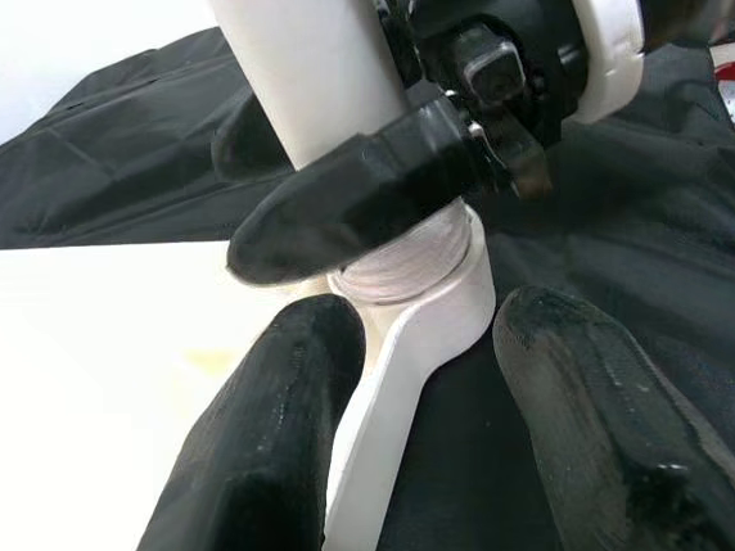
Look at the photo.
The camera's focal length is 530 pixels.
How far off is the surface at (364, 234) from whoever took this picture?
roughly 12.3 cm
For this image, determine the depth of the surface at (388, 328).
roughly 19.1 cm
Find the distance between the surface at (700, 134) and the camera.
roughly 24.3 cm
